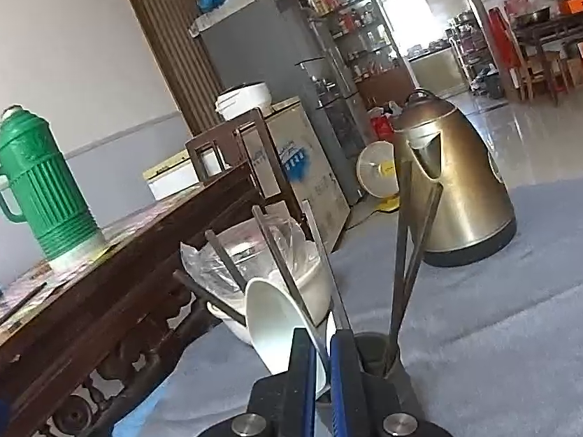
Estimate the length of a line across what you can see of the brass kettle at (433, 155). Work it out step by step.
Actual size ≈ 23.4 cm
Edge pixels: (409, 97), (478, 260)
Apparent size = √((478 - 409)² + (260 - 97)²) = 177 px
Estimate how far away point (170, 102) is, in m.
2.42
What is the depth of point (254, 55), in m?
2.81
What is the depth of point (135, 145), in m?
2.07
